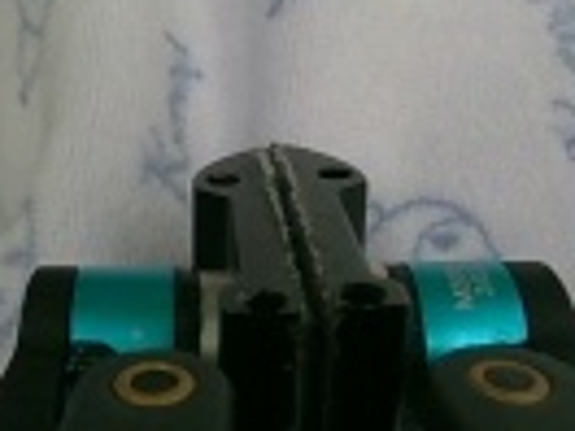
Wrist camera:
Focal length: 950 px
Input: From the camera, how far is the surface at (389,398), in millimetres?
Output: Roughly 83 mm from the viewpoint.
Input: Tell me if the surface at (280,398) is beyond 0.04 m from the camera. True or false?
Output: True
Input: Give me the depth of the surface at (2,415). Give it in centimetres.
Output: The camera is 7.7 cm from the surface at (2,415).
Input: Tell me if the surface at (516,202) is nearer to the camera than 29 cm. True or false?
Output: True
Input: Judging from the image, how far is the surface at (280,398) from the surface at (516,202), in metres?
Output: Around 0.073 m.
